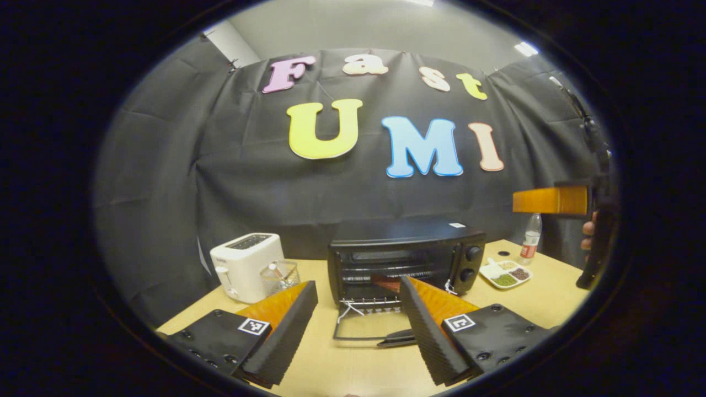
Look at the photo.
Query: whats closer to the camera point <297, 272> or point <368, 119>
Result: Point <297, 272> is the nearer one.
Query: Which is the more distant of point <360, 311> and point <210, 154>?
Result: Point <210, 154>.
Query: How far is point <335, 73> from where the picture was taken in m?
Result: Estimated at 0.718 metres.
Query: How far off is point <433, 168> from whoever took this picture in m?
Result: Maybe 0.712 metres.
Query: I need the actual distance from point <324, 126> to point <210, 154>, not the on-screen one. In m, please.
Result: That's roughly 0.600 metres.
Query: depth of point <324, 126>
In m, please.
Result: It's about 0.714 metres away.
